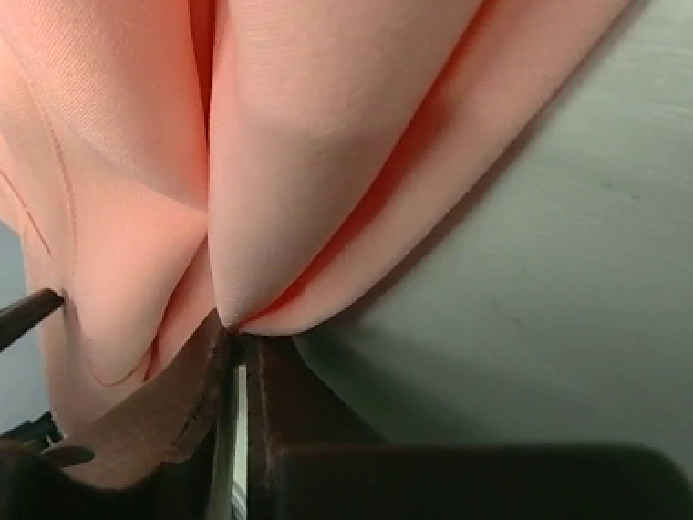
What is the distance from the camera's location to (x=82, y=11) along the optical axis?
0.09m

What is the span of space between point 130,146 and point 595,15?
71 mm

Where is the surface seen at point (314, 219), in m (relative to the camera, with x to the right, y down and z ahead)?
(-0.004, -0.005, 0.097)

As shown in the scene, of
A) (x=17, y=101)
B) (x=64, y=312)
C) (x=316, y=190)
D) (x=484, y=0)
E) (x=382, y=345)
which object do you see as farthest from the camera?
(x=64, y=312)

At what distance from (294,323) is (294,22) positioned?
5.9 cm

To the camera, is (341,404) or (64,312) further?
(64,312)

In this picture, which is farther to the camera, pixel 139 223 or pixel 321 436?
pixel 139 223

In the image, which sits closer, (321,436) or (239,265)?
(321,436)

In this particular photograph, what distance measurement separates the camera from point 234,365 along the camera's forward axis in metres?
0.11

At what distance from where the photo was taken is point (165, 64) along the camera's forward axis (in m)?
0.10

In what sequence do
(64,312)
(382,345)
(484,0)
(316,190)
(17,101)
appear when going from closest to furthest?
(484,0) < (316,190) < (382,345) < (17,101) < (64,312)

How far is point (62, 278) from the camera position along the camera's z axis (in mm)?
193

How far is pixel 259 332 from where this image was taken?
123mm

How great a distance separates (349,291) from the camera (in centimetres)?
11.0

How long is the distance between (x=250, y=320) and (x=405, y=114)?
5.6cm

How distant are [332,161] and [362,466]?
0.06 metres

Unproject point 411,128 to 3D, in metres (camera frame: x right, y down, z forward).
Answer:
(0.008, -0.016, 0.086)

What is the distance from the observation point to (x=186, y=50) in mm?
98

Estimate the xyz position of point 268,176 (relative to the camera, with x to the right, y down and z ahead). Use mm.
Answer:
(-10, -11, 92)

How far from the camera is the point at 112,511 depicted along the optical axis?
0.143 ft

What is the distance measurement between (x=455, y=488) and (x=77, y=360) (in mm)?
192

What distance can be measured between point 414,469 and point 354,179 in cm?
5.9

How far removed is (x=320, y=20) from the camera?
0.238 ft
